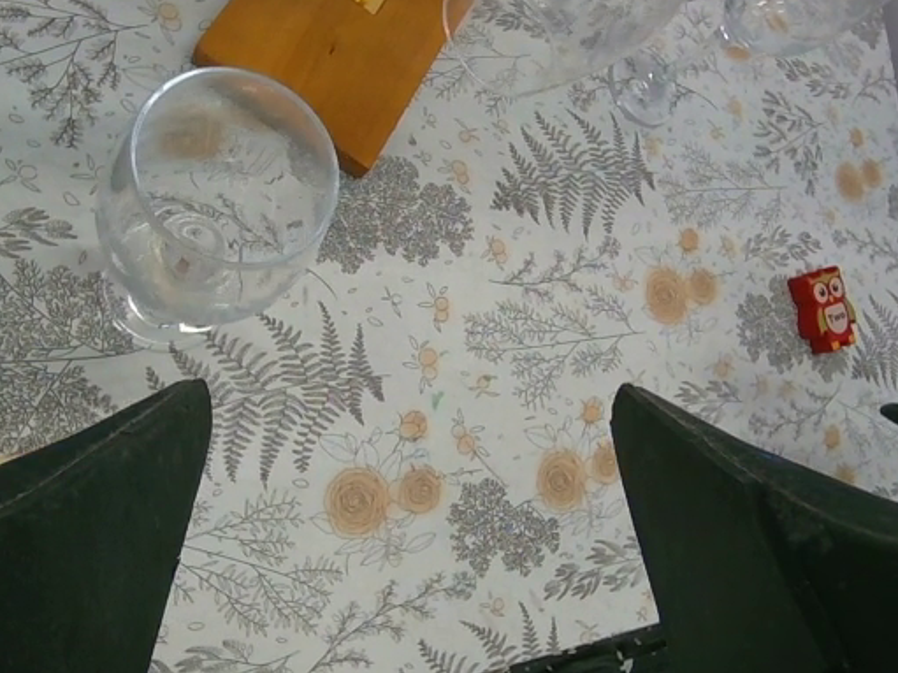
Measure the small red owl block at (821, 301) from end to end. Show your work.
Real span ~ 6.9 cm
Endpoints: (813, 273), (835, 351)
Span in the image = sqrt((835 - 813)**2 + (351 - 273)**2) = 81 px
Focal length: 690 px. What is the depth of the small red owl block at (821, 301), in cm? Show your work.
Distance from the camera = focal length * real span / span in the image = 690 * 6.9 / 81 = 58.8 cm
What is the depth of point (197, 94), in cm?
20.5
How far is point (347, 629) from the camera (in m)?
0.390
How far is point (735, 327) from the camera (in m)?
0.561
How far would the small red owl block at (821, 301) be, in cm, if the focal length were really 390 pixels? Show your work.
Distance from the camera = focal length * real span / span in the image = 390 * 6.9 / 81 = 33.2 cm
